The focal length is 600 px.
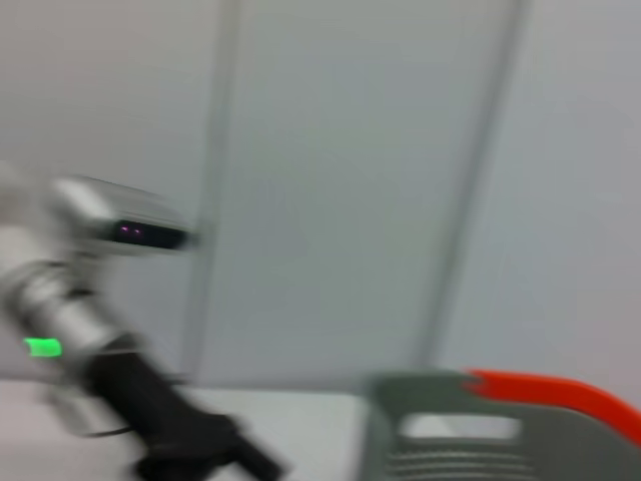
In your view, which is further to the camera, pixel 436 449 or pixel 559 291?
pixel 559 291

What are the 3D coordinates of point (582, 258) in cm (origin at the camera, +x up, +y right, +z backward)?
(-1.4, 26.6, -63.6)

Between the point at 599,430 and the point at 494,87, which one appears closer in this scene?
the point at 599,430

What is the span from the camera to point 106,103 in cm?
58.7

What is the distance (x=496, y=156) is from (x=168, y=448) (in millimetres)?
512

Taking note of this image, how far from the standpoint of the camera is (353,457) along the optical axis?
2.180 feet

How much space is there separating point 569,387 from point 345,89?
0.366 m

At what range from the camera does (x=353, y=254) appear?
2.421 feet

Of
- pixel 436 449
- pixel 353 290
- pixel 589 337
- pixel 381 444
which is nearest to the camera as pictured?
pixel 381 444

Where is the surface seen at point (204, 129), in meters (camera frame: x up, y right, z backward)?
(0.117, -0.125, -0.624)

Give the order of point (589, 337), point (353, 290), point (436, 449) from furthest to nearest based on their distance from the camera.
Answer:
point (353, 290), point (589, 337), point (436, 449)

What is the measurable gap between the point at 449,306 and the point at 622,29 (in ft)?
1.244

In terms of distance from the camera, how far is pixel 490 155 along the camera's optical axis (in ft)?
2.375

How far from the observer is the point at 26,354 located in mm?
665

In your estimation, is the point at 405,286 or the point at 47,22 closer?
the point at 47,22

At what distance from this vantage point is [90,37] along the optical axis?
561 mm

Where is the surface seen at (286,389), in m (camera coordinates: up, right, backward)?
(-0.186, -0.051, -0.779)

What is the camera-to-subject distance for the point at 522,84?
0.689 metres

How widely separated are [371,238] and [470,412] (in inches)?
10.99

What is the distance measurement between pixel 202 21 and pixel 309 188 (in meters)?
0.207

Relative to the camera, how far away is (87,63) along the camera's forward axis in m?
0.568

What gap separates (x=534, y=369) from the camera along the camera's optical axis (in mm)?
689

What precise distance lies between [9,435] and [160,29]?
1.344ft
